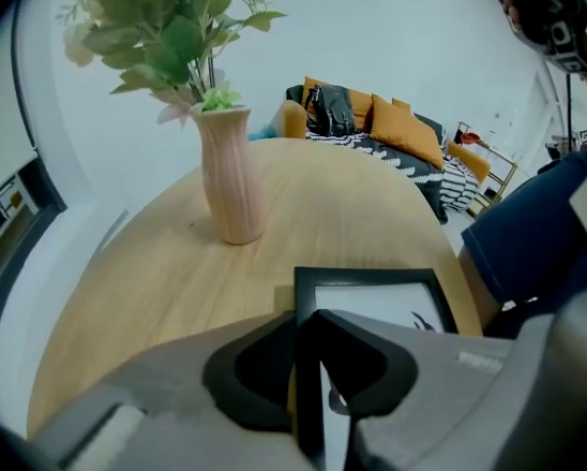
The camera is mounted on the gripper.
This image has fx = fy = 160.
1. nearer the camera? the point at (167, 176) or the point at (281, 78)
point at (167, 176)
2. Of the point at (339, 114) and the point at (440, 219), which lies nearer to the camera?
point at (339, 114)
3. Depth estimate for the point at (372, 99), please. Report lengths in centimeters. Just the number.
91.9
4. What is the depth value of the point at (349, 104), in centimeters? Just the number.
81.0
